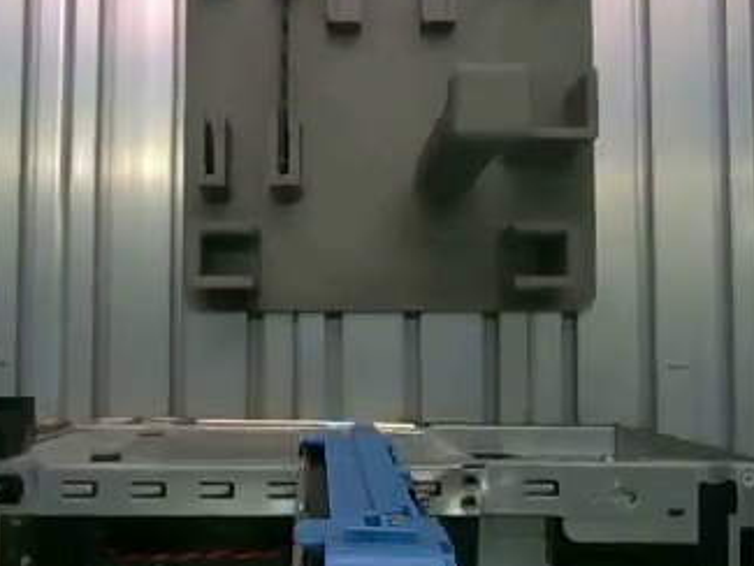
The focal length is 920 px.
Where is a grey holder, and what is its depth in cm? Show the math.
Location: (393, 105)
Opposite edges: (189, 98), (595, 94)
Apparent span = √((595 − 189)² + (98 − 94)²) = 406 px
Real span ≈ 20.1 cm
Distance from the camera = focal length × real span / apparent span = 920 × 20.1 / 406 = 45.5 cm
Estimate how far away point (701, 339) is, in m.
0.469
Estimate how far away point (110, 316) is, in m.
0.476
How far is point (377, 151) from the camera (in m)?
0.470
